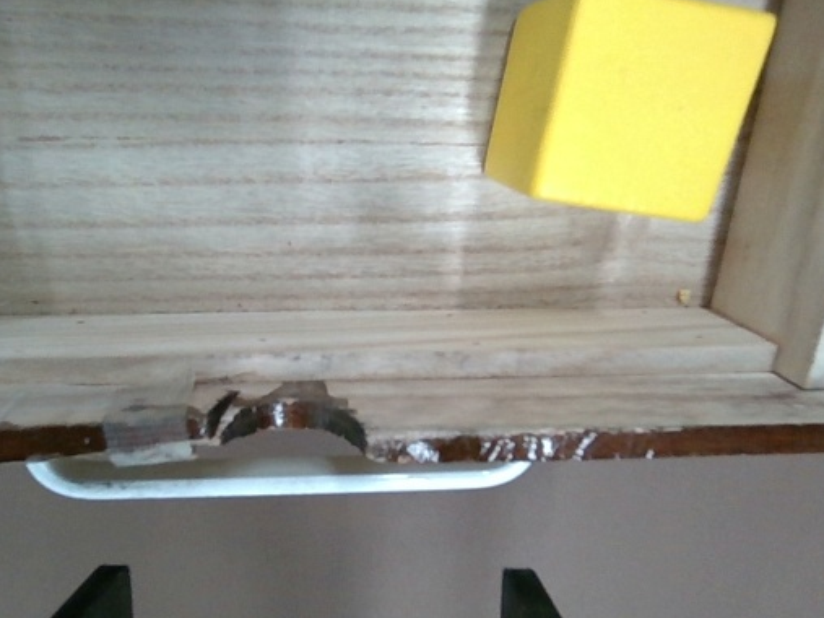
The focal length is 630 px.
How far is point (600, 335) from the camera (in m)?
0.20
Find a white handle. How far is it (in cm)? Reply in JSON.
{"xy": [78, 478], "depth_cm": 22.8}
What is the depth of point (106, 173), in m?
0.20
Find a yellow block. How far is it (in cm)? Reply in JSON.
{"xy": [631, 82], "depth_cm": 15.0}
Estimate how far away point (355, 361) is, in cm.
18.3
